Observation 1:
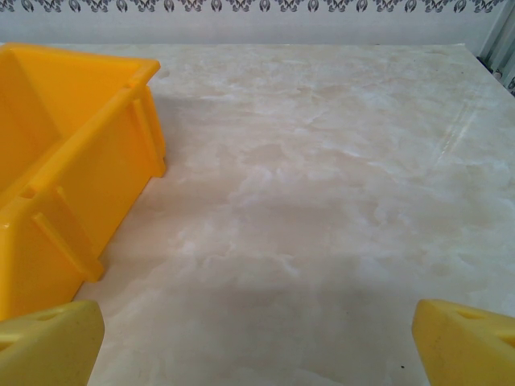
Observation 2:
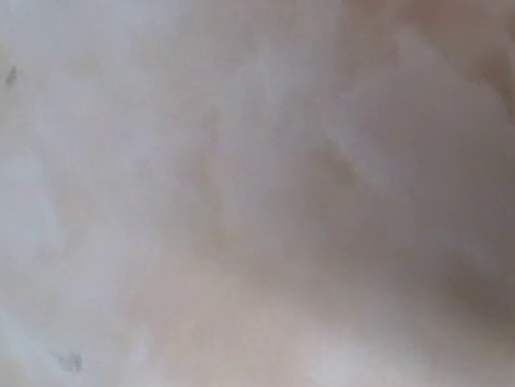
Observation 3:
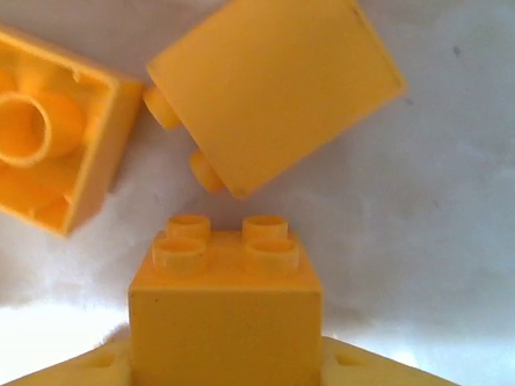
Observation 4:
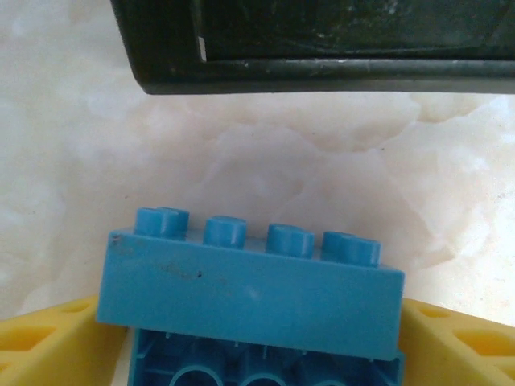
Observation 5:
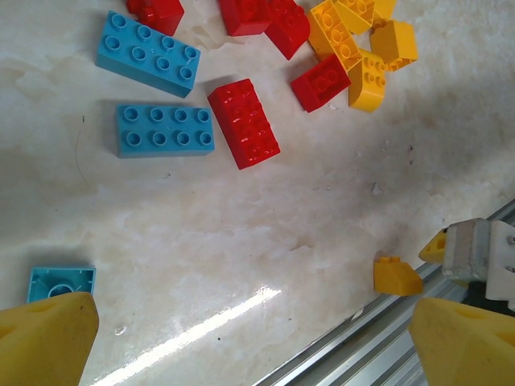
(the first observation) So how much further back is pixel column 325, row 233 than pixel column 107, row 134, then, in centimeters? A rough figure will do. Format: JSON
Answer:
{"answer_cm": 4}
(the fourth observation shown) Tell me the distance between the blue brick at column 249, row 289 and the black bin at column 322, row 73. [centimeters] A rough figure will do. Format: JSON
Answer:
{"answer_cm": 5}
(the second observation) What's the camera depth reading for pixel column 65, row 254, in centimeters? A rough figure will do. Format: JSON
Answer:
{"answer_cm": 17}
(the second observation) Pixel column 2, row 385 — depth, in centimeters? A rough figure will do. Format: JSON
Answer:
{"answer_cm": 18}
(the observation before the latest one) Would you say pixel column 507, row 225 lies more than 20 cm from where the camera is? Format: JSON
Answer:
{"answer": false}
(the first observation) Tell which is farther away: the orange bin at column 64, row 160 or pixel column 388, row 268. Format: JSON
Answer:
{"answer": "pixel column 388, row 268"}
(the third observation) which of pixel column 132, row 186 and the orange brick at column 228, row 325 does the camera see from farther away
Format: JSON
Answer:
{"answer": "pixel column 132, row 186"}
